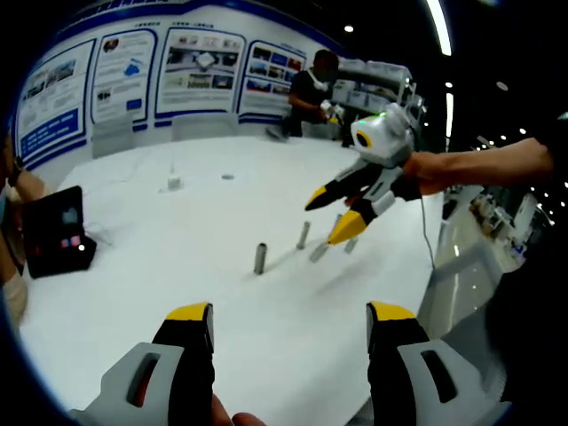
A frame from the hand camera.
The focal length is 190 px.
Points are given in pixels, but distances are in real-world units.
Distance of pixel column 218, row 265 relative to pixel column 240, row 177? Round it. Don't use digits. -> Thirty-six centimetres
Distance of pixel column 394, row 242 relative to pixel column 212, row 224? Round it. Don't use digits. -> Forty-four centimetres
Distance of pixel column 140, row 307 relative to pixel column 389, row 265? Round it. Don't use digits. -> Forty-six centimetres
what is distance of pixel column 212, row 224 to the camera
Round it. Don't use digits. -> Thirty-six centimetres
If I'm looking through this camera, how far away is pixel column 218, row 265? Round it. Don't use digits. -> Twenty-eight centimetres
